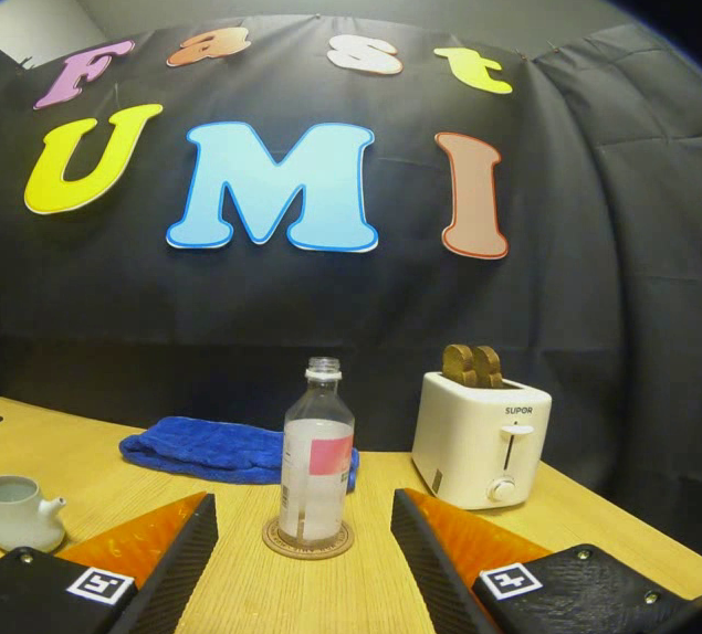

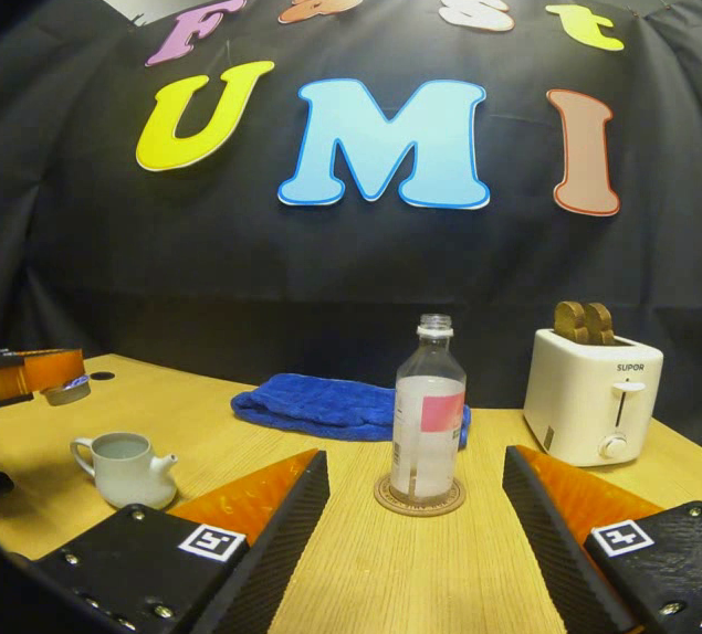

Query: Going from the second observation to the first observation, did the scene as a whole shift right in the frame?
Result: no
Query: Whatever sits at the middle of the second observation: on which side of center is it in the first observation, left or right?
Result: left
